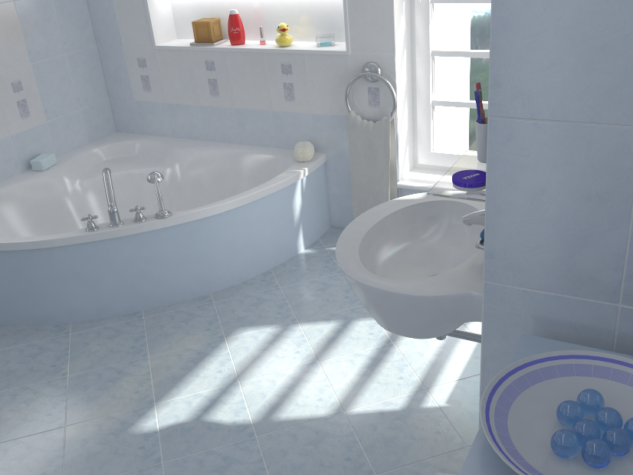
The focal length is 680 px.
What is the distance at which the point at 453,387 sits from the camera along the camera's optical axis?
2578mm

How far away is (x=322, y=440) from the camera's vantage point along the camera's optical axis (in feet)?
7.84

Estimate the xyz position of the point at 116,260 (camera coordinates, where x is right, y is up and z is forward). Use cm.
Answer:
(-92, -11, 315)

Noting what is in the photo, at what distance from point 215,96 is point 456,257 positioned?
236 cm

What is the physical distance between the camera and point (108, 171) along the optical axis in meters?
3.20

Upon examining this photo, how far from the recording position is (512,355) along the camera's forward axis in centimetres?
137

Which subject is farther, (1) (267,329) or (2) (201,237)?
(2) (201,237)

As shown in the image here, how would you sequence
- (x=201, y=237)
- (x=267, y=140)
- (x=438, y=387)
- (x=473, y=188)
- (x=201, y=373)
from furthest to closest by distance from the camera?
1. (x=267, y=140)
2. (x=201, y=237)
3. (x=201, y=373)
4. (x=438, y=387)
5. (x=473, y=188)

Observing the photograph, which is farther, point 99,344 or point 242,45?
point 242,45

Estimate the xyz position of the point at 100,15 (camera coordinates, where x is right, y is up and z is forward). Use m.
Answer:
(-1.29, 1.32, 4.12)

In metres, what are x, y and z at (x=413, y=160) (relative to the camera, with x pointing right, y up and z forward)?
(0.54, 0.43, 3.75)

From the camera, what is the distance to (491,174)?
1228 millimetres

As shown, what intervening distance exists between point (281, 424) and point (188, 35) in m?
2.58

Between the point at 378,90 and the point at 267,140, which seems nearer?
the point at 378,90

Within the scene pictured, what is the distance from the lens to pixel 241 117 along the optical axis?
3944 millimetres

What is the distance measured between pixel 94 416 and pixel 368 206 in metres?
1.78

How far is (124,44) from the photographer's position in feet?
13.5

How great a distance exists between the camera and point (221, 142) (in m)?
4.09

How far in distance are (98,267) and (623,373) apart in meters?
2.54

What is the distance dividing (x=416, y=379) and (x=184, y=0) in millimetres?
2649

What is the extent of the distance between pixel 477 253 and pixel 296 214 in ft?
6.28

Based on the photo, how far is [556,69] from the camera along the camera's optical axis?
3.60 feet

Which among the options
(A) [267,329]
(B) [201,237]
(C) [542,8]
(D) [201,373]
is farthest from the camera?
(B) [201,237]
